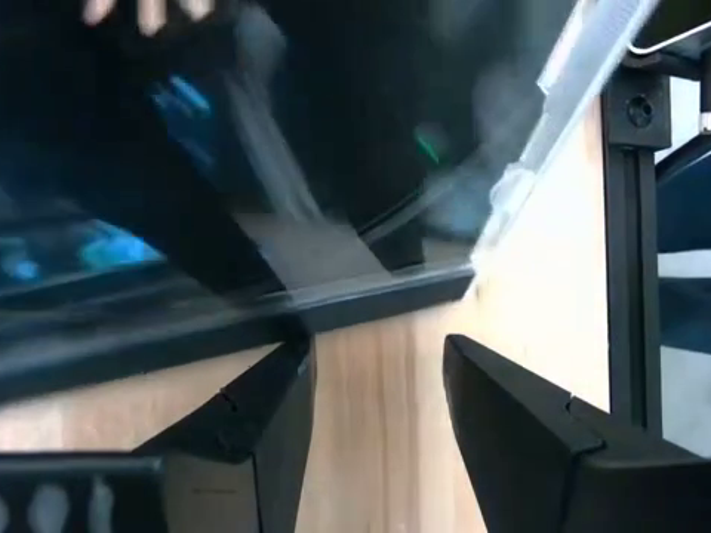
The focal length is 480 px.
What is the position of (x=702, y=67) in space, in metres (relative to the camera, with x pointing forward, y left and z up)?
(0.146, -0.103, 0.059)

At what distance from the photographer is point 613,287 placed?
15.7cm

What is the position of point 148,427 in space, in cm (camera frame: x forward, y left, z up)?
(10.9, 4.8, -3.8)

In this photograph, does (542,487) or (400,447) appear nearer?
(542,487)

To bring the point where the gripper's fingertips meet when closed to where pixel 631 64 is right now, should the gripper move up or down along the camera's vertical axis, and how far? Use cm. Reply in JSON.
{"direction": "up", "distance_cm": 8.2}

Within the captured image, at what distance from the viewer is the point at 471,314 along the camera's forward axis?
0.14m

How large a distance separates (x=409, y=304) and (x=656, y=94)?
10.9cm

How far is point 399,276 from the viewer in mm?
135

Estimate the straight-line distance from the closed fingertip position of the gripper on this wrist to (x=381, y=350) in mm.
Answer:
23

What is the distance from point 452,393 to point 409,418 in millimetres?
37

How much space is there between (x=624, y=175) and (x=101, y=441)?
0.17 m

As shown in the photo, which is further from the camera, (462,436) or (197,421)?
(462,436)

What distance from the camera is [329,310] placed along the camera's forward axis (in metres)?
0.13

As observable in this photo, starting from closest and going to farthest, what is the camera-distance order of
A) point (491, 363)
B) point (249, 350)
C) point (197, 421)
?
1. point (197, 421)
2. point (491, 363)
3. point (249, 350)

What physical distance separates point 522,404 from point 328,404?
62 mm

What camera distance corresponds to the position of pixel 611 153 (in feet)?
0.52

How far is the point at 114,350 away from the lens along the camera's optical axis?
109 millimetres

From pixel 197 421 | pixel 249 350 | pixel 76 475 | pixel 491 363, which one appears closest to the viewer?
pixel 76 475

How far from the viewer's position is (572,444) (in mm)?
61

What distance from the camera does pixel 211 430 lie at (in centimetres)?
6.2

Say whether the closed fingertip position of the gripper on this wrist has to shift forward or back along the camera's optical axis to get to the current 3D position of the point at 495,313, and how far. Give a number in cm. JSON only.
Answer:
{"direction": "forward", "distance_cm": 3.7}

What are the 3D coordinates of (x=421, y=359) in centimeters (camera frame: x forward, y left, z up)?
(13.6, -1.9, -2.6)

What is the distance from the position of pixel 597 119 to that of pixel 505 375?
109mm

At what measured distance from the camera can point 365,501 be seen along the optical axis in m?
0.12

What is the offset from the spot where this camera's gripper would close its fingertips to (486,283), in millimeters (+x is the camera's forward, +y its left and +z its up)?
(36, -33, 15)

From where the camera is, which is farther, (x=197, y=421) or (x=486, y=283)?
(x=486, y=283)

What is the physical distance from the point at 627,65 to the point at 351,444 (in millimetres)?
141
